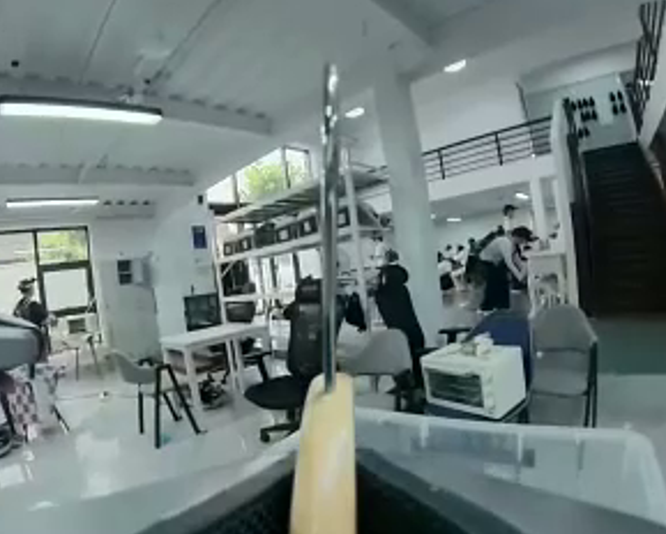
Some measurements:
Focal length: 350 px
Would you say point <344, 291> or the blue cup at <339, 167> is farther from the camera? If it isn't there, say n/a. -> n/a
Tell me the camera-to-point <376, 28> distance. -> 7.4 ft
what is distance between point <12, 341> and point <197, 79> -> 9.8 ft
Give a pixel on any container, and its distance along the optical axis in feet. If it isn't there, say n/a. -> <568, 447>, 1.1 ft
